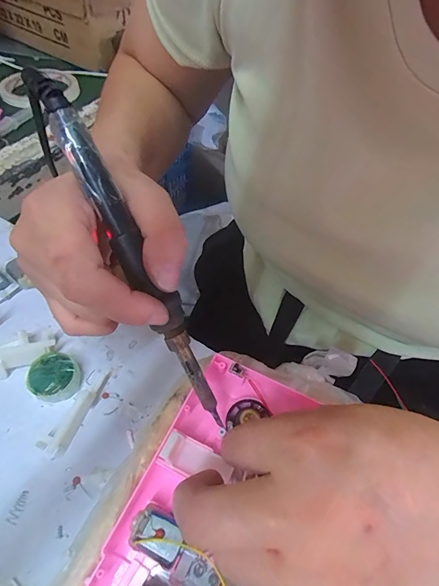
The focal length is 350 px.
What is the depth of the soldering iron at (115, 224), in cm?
17.6
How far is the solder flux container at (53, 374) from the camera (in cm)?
25.4
